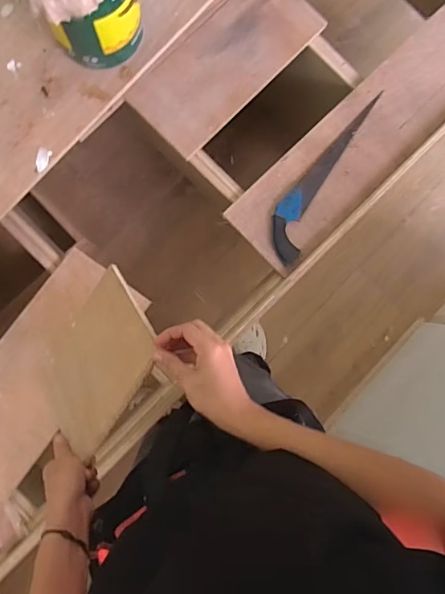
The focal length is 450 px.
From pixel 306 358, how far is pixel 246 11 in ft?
3.20

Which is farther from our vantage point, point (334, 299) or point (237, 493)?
point (334, 299)

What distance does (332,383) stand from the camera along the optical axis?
141.5cm

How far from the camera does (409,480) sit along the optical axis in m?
0.40

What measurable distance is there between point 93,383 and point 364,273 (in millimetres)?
1076

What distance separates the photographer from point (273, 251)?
1.01 meters

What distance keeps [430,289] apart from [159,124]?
1055 millimetres

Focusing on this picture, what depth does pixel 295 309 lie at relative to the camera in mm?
1439

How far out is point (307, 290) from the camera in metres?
1.43

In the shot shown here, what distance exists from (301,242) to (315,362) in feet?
1.77

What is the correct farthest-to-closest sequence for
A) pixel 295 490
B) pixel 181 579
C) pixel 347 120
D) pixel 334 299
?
pixel 334 299, pixel 347 120, pixel 295 490, pixel 181 579

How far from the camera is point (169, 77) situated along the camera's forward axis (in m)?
0.99

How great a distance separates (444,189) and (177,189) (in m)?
0.89

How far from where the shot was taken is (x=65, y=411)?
66.3cm

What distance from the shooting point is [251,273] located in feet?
4.70

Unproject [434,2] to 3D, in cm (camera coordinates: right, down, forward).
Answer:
(55.0, -76.5, 113.8)

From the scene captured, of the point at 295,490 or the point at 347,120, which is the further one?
the point at 347,120

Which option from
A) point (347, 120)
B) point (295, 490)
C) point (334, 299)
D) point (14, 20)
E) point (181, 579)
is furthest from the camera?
point (334, 299)

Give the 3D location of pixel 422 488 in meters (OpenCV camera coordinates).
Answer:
(0.166, 0.158, 0.391)

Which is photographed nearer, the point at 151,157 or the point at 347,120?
the point at 347,120

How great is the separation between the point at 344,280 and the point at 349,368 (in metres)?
0.27

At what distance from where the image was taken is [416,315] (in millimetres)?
1496

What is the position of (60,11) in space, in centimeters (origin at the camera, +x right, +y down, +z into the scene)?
(-23.5, -41.5, 62.3)
